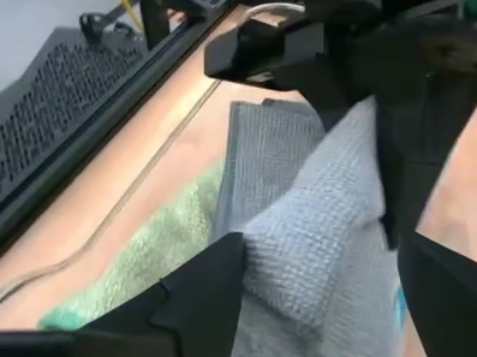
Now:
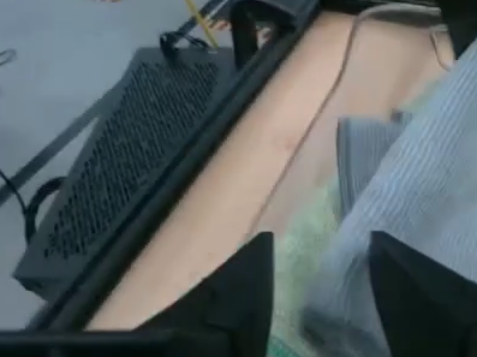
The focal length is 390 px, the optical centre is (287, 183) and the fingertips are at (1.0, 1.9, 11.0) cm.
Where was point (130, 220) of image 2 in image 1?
[2, 208]
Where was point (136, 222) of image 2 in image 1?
[10, 213]
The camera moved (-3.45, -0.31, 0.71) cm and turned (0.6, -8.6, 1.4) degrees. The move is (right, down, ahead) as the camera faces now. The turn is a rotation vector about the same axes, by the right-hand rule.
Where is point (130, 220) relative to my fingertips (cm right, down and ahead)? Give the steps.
Match in image 1: (2, 208)
Lens distortion: small
Without the rotation = (2, 208) rotated by (-0.6, 8.6, -1.4) degrees = (84, 215)
Disparity in x = 84 - 130 = -46 px
Pixels from centre = 84 - 287 = -203 px
Depth = (focal length × move right - pixels from centre × move ahead) / disparity = (390 × (-3.45) - (-203) × 0.71) / (-46) = (-1345.5 - (-144.13)) / (-46) = -1201.37 / (-46) = 26.1 cm
Right of the camera = (x - centre x) × depth / focal length = (130 - 287) × 26.1 / 390 = -10.5 cm
Down from the camera = (y - centre y) × depth / focal length = (220 - 183) × 26.1 / 390 = 2.5 cm
From the fingertips = (right, down, depth) - fingertips = (-10.5, 2.5, 26.1) - (1.0, 1.9, 11.0) = (-11.5, 0.6, 15.1) cm
If I closed now, would that point be between the fingertips? no
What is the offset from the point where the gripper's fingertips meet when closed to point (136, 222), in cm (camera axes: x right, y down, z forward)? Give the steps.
Match in image 1: (10, 213)
Lens distortion: small
Without the rotation = (10, 213) rotated by (-0.6, 8.6, -1.4) degrees = (91, 220)
Disparity in x = 91 - 136 = -45 px
Pixels from centre = 91 - 287 = -196 px
Depth = (focal length × move right - pixels from centre × move ahead) / disparity = (390 × (-3.45) - (-196) × 0.71) / (-45) = (-1345.5 - (-139.16)) / (-45) = -1206.34 / (-45) = 26.8 cm
Right of the camera = (x - centre x) × depth / focal length = (136 - 287) × 26.8 / 390 = -10.4 cm
Down from the camera = (y - centre y) × depth / focal length = (222 - 183) × 26.8 / 390 = 2.7 cm
From the fingertips = (right, down, depth) - fingertips = (-10.4, 2.7, 26.8) - (1.0, 1.9, 11.0) = (-11.4, 0.8, 15.8) cm
If I closed now, would that point be between the fingertips? no
